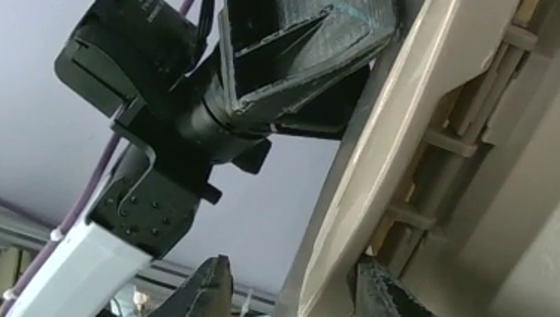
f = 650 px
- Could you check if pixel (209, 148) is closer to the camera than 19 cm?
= no
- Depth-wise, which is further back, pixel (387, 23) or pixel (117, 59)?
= pixel (117, 59)
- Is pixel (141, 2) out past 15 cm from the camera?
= yes
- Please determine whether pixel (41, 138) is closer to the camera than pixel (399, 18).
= no
